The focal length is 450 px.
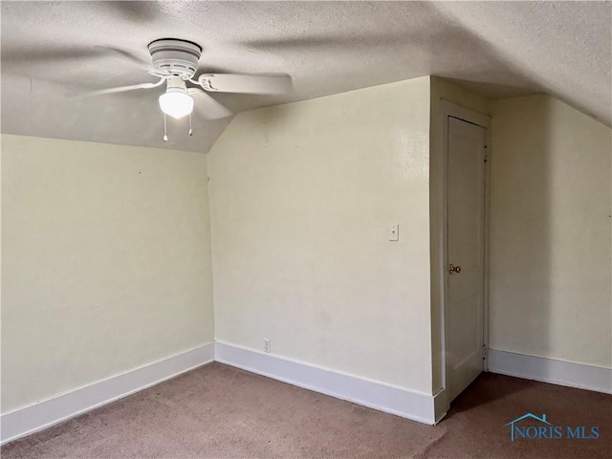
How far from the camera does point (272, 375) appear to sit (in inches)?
138

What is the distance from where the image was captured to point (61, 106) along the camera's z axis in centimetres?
262

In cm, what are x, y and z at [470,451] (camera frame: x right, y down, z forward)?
(89, 120, 241)

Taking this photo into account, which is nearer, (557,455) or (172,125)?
(557,455)

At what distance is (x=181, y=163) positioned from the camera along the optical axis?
11.8 ft

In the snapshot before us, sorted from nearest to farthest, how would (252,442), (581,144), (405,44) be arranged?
(405,44)
(252,442)
(581,144)

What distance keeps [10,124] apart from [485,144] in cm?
313

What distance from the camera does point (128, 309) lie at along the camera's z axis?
3271mm

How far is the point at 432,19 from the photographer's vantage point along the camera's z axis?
177 centimetres

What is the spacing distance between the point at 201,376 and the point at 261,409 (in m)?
0.79

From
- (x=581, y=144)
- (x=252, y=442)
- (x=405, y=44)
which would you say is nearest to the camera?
(x=405, y=44)

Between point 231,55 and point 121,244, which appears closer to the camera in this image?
point 231,55

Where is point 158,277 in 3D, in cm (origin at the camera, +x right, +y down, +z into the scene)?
(-115, 37, 346)

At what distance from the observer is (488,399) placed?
301cm

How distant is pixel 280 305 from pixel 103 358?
51.1 inches

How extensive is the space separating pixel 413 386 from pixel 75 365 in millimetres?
2216

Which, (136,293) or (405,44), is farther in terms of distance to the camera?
(136,293)

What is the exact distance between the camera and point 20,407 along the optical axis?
2.68 metres

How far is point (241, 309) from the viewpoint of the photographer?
146 inches

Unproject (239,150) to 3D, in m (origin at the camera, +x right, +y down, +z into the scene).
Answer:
(-0.53, -0.63, 3.57)

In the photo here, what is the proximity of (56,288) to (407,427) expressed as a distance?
236 cm

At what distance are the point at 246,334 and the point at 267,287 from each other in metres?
0.49

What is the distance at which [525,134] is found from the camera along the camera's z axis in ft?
10.7
